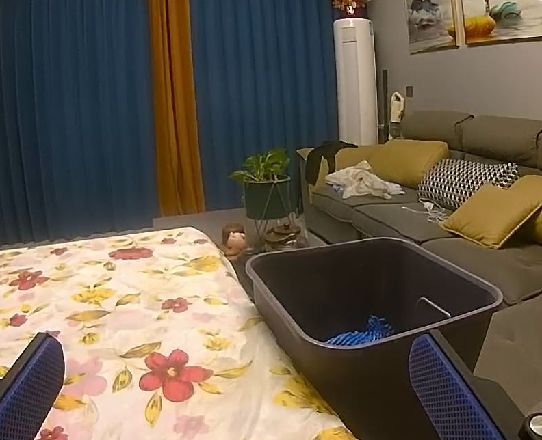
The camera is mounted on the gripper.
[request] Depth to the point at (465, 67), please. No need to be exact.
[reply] 265 centimeters
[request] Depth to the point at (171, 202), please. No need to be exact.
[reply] 346 centimeters
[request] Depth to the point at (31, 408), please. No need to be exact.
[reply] 9 centimeters
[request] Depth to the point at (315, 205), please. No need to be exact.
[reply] 299 centimeters
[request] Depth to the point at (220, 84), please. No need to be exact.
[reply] 340 centimeters
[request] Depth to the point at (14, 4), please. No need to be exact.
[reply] 269 centimeters
